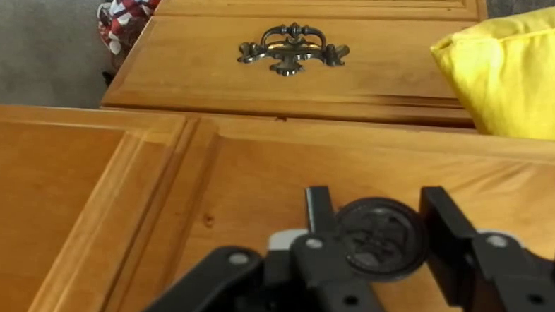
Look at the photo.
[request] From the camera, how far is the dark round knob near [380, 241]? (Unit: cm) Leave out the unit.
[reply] 16.3
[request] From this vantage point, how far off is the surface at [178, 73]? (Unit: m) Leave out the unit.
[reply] 0.503
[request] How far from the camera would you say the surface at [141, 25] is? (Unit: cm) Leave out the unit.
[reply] 87.9
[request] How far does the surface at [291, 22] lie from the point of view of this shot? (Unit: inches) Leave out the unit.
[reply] 21.0
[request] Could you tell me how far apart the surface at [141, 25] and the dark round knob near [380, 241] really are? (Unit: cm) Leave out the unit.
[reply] 80.1
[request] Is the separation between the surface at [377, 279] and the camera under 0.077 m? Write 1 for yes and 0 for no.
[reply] 0
